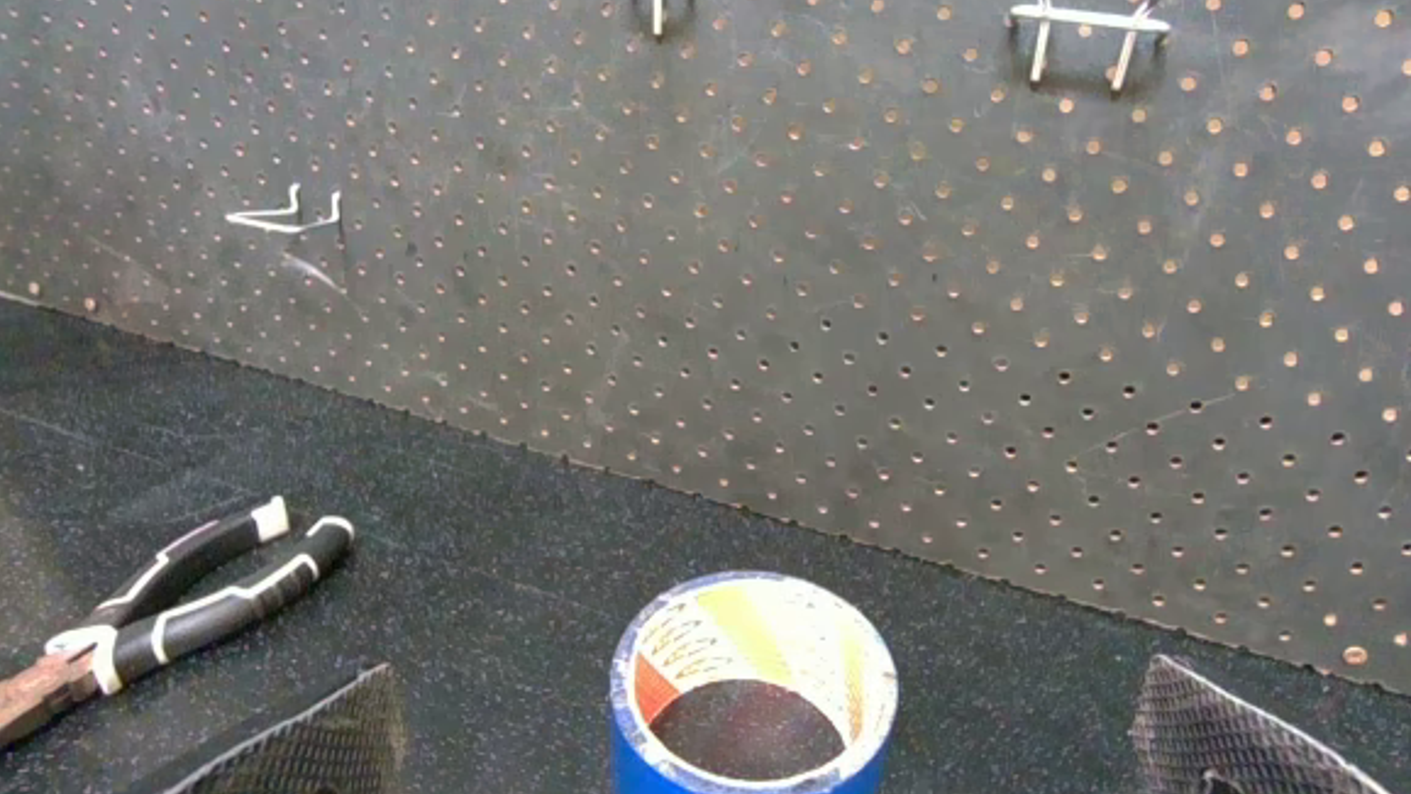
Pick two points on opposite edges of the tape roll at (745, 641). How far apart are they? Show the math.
Physical span ≈ 8.2 cm
Edges: (613, 715), (894, 715)
Span in the image = 894 - 613 = 281 px
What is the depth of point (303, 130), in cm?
41.3
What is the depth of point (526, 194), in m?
0.39
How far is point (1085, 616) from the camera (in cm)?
36.3
